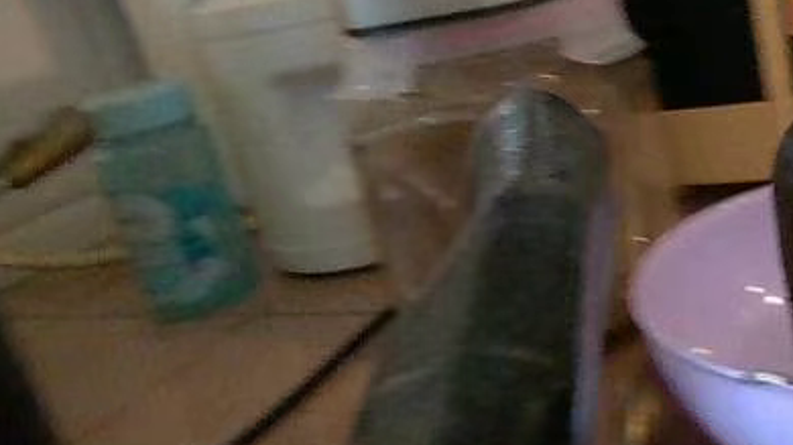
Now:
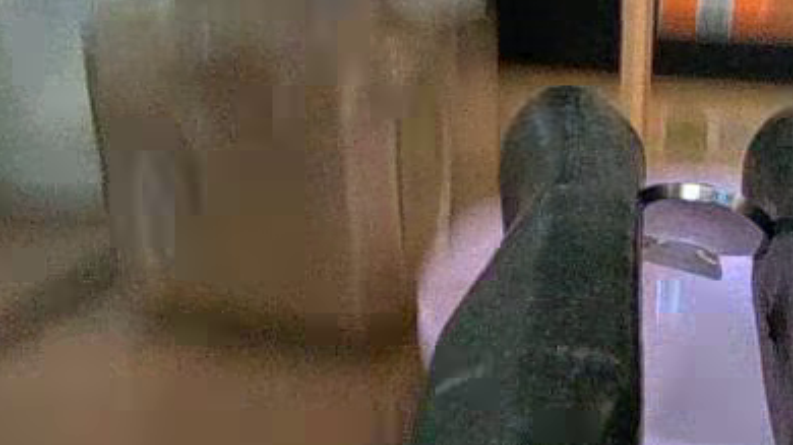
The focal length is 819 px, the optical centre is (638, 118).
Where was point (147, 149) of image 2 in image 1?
[401, 212]
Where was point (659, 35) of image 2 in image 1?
out of view
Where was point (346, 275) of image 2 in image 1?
hidden
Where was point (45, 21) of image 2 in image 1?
[302, 126]
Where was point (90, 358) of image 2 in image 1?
hidden
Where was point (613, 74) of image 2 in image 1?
[758, 89]
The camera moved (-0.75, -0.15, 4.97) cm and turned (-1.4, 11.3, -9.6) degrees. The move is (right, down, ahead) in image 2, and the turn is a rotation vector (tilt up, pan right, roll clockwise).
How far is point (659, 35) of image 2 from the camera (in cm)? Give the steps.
In image 1: out of view, so can't triangulate
Depth by eye ~ 36.9 cm
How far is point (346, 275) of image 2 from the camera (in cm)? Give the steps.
In image 1: hidden, so can't triangulate
Depth by eye ~ 26.8 cm
